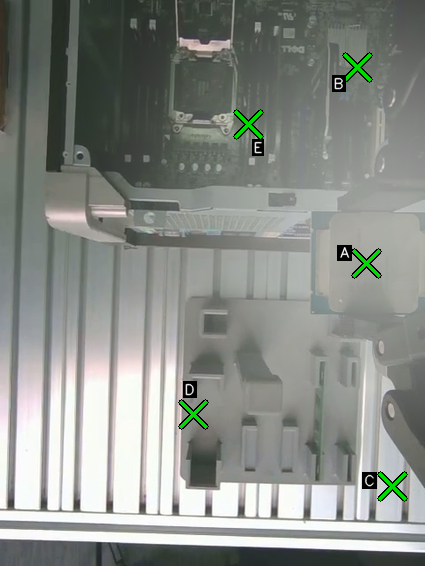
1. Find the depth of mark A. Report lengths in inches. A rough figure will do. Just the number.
6
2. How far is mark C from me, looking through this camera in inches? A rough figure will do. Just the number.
17
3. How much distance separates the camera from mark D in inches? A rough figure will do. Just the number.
16
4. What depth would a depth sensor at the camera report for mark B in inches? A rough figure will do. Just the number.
16
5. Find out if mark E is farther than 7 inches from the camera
yep
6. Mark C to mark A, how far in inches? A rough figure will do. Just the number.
16
